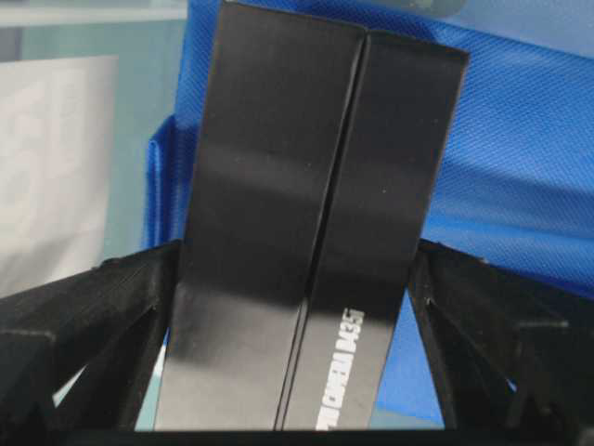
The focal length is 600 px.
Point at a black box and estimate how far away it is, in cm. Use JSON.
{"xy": [306, 186], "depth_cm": 13.0}
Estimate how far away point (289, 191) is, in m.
0.13
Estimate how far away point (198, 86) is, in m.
0.21
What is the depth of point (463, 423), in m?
0.12
